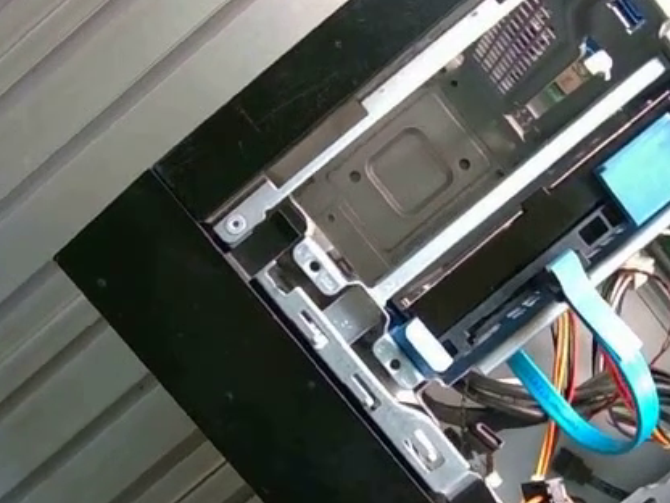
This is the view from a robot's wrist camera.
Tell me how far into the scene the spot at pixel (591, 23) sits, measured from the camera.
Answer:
209 millimeters
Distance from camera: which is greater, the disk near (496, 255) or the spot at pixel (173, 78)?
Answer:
the spot at pixel (173, 78)
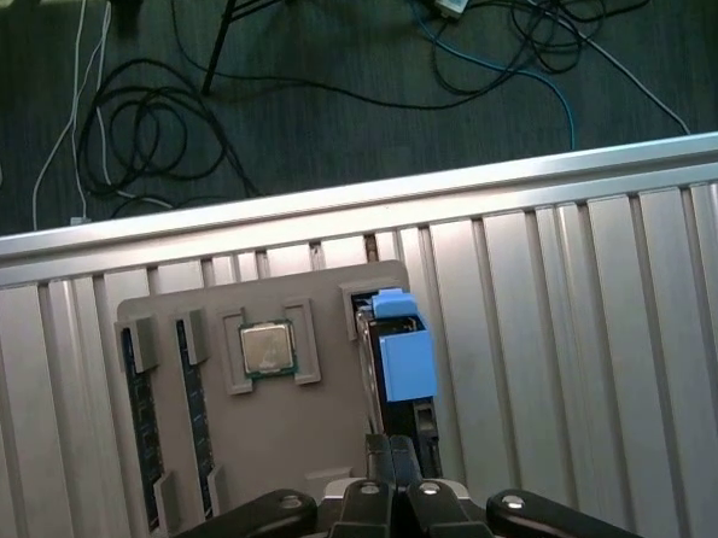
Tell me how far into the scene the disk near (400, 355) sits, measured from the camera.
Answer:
187 millimeters
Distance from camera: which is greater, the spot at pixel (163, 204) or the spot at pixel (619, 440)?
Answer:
the spot at pixel (163, 204)
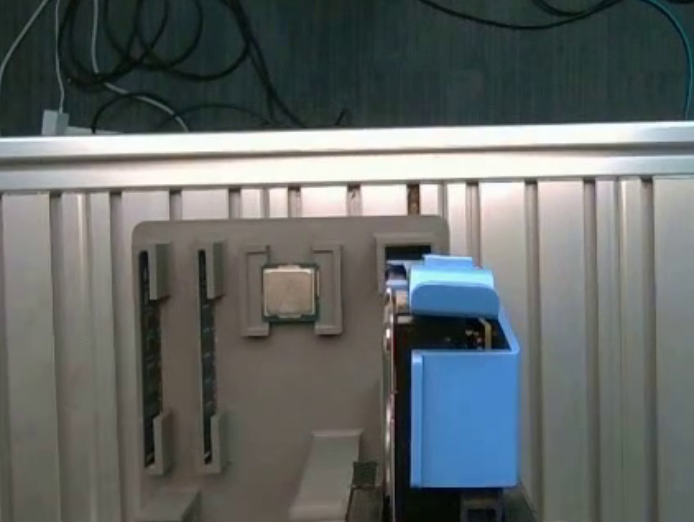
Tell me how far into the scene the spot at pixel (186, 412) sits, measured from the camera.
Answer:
441 millimeters
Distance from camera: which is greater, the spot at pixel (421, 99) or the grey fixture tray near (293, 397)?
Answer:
the spot at pixel (421, 99)
